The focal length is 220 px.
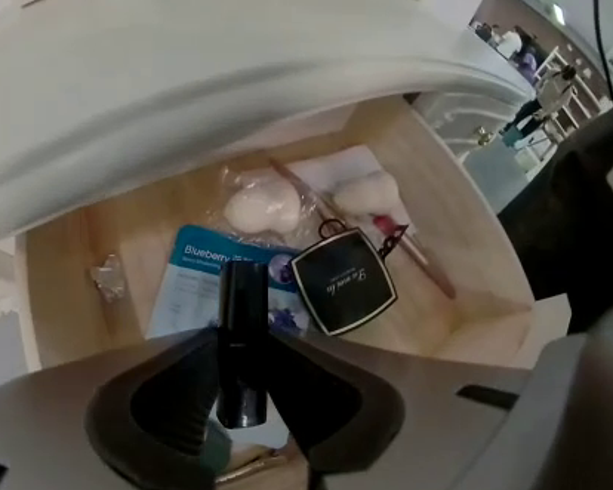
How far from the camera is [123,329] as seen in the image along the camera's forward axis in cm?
12.5

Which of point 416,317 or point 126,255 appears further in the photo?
point 416,317

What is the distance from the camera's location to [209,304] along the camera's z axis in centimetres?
14.9

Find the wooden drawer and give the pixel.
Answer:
[62, 271]

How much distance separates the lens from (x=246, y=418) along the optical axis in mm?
97

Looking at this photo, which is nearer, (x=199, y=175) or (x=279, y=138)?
(x=199, y=175)

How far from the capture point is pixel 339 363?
74 mm

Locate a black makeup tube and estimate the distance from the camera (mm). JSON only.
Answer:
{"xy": [242, 338], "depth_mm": 101}

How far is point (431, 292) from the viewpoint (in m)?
0.206

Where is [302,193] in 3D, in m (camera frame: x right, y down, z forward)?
(-0.002, -0.044, 0.190)

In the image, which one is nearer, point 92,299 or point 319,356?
point 319,356

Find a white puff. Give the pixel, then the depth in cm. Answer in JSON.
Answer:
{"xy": [258, 205], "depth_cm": 16.1}

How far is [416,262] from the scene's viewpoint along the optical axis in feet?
0.692

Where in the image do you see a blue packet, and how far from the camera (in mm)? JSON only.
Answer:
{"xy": [194, 271], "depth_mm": 152}

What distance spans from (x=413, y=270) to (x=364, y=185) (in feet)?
0.297

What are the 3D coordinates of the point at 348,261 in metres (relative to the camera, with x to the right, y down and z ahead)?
(0.029, 0.011, 0.158)

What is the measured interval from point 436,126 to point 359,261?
7.74 inches

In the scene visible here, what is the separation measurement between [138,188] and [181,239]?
0.071 m

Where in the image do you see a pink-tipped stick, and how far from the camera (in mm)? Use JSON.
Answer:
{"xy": [425, 258], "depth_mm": 210}

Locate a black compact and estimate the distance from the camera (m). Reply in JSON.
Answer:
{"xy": [344, 280], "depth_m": 0.155}

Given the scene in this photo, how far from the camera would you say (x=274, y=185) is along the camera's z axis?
6.44 inches

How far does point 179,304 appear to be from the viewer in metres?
0.144

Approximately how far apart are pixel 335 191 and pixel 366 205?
2.9 centimetres
